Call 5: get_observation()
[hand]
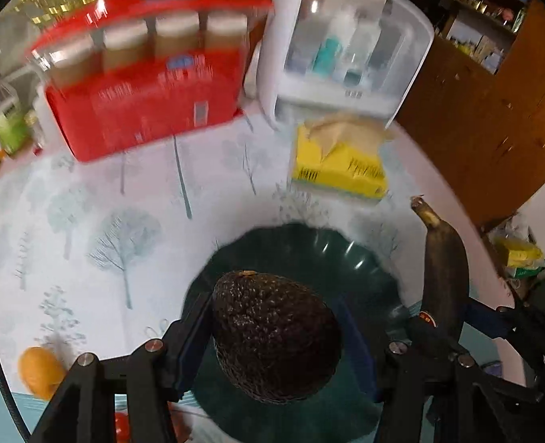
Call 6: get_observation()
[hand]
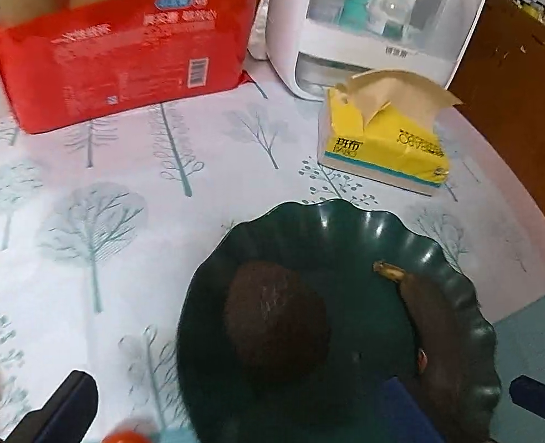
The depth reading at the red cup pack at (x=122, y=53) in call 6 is 28.4 centimeters.
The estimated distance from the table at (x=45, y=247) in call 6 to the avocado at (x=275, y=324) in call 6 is 18.9 centimeters.
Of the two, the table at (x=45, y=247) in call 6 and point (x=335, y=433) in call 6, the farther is the table at (x=45, y=247) in call 6.
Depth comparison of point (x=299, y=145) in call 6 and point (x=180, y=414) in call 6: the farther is point (x=299, y=145) in call 6.
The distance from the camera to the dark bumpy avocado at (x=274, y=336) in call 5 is 8.8 centimeters.
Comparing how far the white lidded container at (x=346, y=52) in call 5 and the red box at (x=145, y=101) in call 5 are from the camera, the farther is the white lidded container.
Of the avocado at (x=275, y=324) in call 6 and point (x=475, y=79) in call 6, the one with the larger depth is point (x=475, y=79) in call 6.
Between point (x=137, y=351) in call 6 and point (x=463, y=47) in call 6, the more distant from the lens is point (x=463, y=47) in call 6.
